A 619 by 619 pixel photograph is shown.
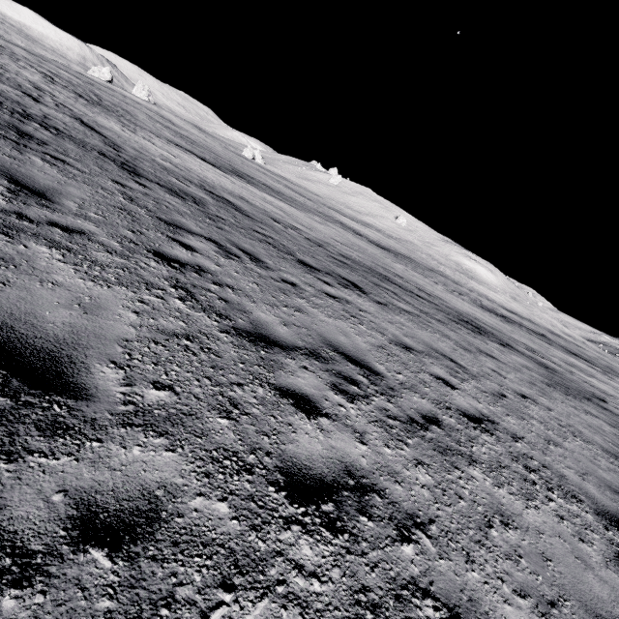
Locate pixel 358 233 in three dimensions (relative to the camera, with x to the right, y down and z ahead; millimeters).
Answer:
(6036, -9383, 38250)

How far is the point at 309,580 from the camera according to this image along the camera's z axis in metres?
1.86

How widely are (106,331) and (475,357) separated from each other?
9891 mm

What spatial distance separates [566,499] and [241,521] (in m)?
4.97

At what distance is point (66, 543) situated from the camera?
148 centimetres

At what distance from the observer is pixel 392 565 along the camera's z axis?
2221mm

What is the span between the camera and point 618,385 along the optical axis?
25.3 metres

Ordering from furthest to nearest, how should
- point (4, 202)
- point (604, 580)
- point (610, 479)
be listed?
point (610, 479) > point (4, 202) > point (604, 580)

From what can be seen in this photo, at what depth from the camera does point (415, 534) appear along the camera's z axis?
2.57 m

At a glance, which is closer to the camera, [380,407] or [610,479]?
[380,407]

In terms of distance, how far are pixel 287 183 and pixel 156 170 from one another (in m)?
57.5

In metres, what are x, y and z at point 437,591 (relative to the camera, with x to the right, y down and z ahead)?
(0.92, 2.02, 2.22)

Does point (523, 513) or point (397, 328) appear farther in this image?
point (397, 328)

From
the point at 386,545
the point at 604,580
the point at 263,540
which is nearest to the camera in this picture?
the point at 263,540

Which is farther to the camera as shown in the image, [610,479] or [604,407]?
[604,407]

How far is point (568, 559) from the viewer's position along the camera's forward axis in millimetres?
3273

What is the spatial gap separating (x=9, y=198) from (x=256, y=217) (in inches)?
373

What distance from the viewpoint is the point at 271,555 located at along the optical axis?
1879 mm

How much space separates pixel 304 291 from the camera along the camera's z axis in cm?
715

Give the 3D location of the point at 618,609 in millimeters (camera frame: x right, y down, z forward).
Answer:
(2970, 2886, 2975)

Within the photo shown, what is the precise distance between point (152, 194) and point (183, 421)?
7602mm

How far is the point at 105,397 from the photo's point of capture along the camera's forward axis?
227 cm

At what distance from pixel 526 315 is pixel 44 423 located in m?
75.8
